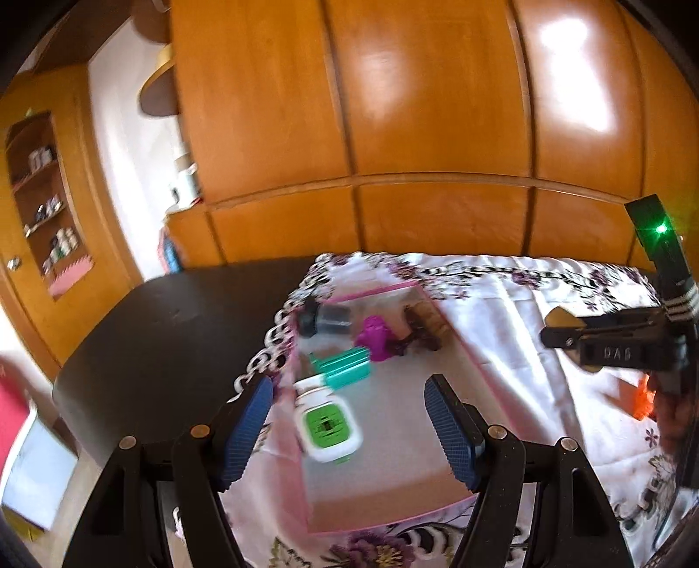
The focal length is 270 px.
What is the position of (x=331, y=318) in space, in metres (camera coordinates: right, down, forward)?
(-0.020, 0.016, 0.338)

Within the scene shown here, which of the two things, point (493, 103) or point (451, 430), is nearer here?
point (451, 430)

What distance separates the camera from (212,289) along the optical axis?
565 mm

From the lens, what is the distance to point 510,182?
43.8 centimetres

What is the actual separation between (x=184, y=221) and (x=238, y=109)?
14.66 inches

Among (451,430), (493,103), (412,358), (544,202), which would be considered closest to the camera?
(451,430)

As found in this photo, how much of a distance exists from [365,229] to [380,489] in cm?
49.8

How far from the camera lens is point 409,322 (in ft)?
0.969

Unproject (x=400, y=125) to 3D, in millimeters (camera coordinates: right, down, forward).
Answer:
(102, -342, 421)

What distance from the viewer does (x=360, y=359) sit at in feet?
0.930

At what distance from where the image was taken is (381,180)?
49.9 cm

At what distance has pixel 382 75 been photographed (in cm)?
36.1

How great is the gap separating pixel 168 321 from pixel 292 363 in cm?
34.5

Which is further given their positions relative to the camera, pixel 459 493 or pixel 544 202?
pixel 544 202

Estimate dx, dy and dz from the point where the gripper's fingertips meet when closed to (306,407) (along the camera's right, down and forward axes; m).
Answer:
(-0.035, 0.054, 0.089)

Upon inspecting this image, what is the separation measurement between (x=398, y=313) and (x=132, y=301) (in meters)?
0.756

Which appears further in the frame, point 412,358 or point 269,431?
point 412,358

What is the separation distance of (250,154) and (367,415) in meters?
0.560

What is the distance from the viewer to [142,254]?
55.40 inches

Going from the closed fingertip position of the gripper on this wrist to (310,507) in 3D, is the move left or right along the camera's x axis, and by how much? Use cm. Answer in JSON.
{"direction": "left", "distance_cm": 3.1}

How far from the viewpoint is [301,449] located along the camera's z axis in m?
0.223

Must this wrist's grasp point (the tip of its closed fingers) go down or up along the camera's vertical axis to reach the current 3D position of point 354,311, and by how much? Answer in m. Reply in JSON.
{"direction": "up", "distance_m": 0.026}

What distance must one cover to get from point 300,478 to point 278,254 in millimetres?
538

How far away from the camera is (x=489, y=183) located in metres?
0.452

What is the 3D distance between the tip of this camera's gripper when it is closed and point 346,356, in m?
0.154

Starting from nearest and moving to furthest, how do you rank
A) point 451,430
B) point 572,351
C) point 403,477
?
point 451,430 < point 572,351 < point 403,477

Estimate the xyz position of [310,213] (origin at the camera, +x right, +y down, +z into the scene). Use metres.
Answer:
(-0.081, -0.204, 0.568)
